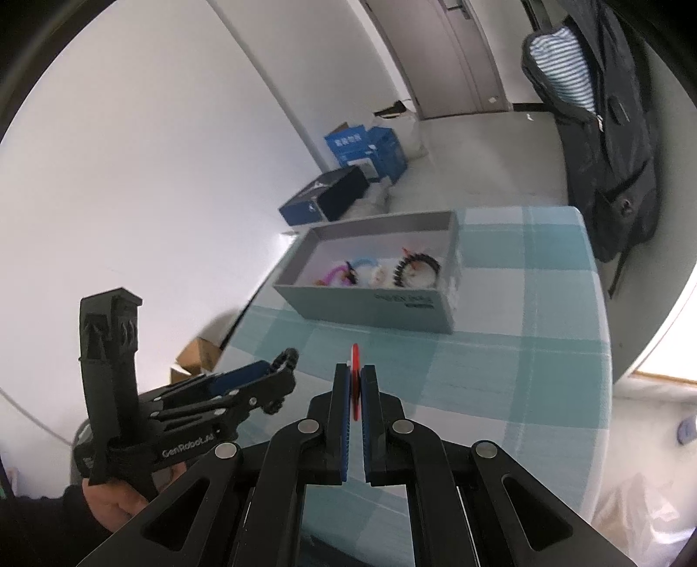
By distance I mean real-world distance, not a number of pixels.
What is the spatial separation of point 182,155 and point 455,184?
3.893 ft

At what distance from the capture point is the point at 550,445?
128mm

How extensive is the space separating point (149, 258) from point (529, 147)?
187.9cm

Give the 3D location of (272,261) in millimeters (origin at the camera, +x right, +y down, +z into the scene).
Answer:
(-379, -186, 1161)

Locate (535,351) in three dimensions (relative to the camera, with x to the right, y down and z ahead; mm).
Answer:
(141, 39, 176)

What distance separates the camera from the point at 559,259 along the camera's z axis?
20.8cm

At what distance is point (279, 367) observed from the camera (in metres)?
0.208

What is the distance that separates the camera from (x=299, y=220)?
111.0 cm

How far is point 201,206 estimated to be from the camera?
2.834ft

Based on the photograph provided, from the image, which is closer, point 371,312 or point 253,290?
point 371,312

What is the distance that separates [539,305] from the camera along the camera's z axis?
7.68 inches

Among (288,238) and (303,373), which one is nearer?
(303,373)

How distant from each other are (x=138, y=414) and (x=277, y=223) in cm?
113.6

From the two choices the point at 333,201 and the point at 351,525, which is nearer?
the point at 351,525

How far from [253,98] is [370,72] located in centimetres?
116.4

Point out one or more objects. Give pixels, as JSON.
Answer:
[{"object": "black toothed ring", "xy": [416, 267]}]

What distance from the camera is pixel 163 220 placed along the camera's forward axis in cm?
75.6

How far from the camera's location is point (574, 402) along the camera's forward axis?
13.5cm
